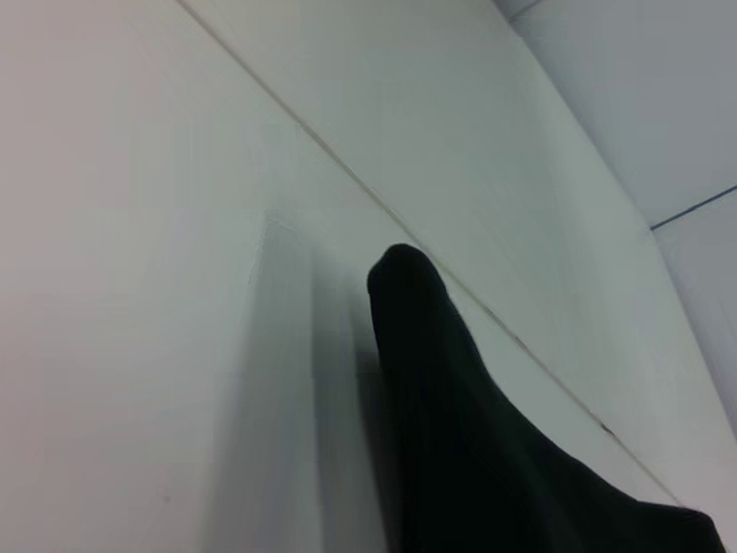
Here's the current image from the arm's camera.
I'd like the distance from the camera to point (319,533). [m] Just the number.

0.21

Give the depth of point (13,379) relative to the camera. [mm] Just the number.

155

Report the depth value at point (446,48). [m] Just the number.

0.59

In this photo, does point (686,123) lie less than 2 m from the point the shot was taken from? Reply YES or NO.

YES

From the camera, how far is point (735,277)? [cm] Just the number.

102

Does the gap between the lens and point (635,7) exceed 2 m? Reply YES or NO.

NO

